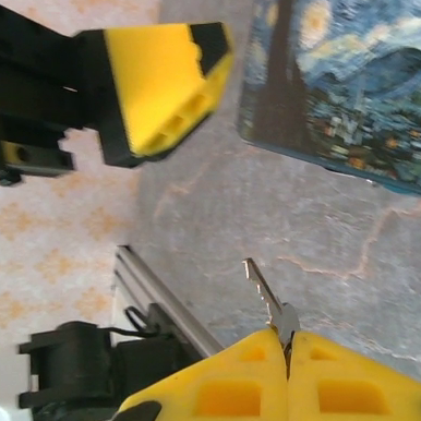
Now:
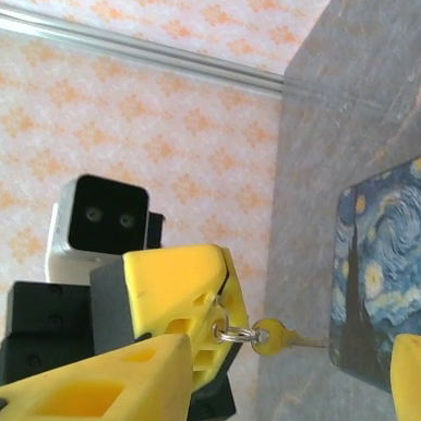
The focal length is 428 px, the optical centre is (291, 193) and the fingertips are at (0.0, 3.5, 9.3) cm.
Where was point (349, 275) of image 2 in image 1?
[277, 22]
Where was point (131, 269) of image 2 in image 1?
out of view
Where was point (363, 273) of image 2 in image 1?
[299, 16]
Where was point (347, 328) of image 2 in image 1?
[266, 93]
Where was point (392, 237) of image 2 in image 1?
out of view
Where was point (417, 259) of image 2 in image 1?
out of view
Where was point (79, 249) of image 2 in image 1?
out of view
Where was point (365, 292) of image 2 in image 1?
[300, 42]
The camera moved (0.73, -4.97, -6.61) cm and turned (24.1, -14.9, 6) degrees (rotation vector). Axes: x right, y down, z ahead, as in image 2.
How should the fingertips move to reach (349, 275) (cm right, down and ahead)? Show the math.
Match in image 1: (277, 22)
Lens distortion: small
Corrected for the turn = (277, 22) rotated by (-24.1, 14.9, -6) degrees = (381, 206)
Shift in y = 206 - 275 = -69 px
Pixels from centre = 206 - 193 = 13 px
Depth = (focal length * move down - pixels from centre * move ahead) / shift = (428 * (-4.97) - 13 * (-6.61)) / (-69) = (-2127.16 - (-85.93)) / (-69) = -2041.23 / (-69) = 29.6 cm
Right of the camera = (x - centre x) * depth / focal length = (349 - 291) * 29.6 / 428 = 4.0 cm
Down from the camera = (y - centre y) * depth / focal length = (275 - 193) * 29.6 / 428 = 5.7 cm
From the fingertips = (right, down, depth) - fingertips = (4.0, 5.7, 29.6) - (0.0, 3.5, 9.3) = (4.0, 2.2, 20.3) cm
If I closed now, would that point be between the fingertips? no
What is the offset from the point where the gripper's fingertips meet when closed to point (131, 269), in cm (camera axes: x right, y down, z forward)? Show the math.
Match in image 1: out of view, so can't triangulate
Estimated depth ≈ 15.8 cm
Right of the camera = (x - centre x) * depth / focal length = (131 - 291) * 15.8 / 428 = -5.9 cm
Down from the camera = (y - centre y) * depth / focal length = (269 - 193) * 15.8 / 428 = 2.8 cm
From the fingertips = (right, down, depth) - fingertips = (-5.9, 2.8, 15.8) - (0.0, 3.5, 9.3) = (-5.9, -0.7, 6.5) cm
If I closed now, would that point be between the fingertips? no
